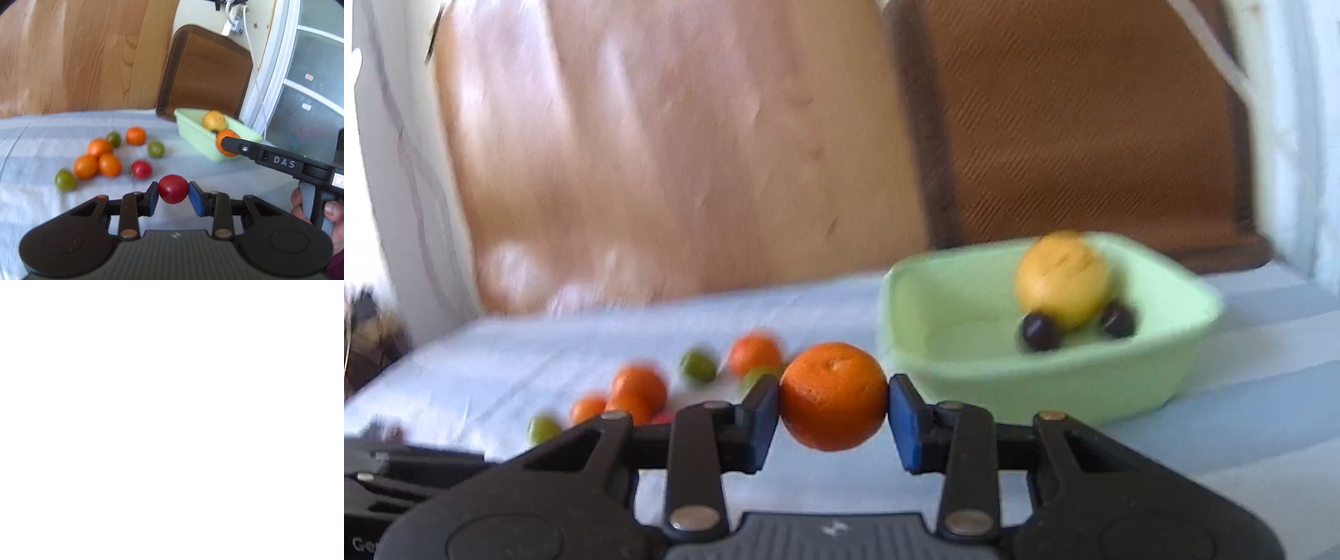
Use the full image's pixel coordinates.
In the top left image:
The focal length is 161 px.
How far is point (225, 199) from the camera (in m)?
0.091
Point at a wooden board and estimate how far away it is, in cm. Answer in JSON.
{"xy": [75, 54], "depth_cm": 30.1}
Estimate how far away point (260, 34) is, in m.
0.490
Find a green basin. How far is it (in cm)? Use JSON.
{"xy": [194, 133], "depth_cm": 31.1}
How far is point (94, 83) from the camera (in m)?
0.373
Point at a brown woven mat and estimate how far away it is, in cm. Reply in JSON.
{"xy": [206, 73], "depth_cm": 48.3}
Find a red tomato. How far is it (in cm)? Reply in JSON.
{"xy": [173, 189], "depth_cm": 14.0}
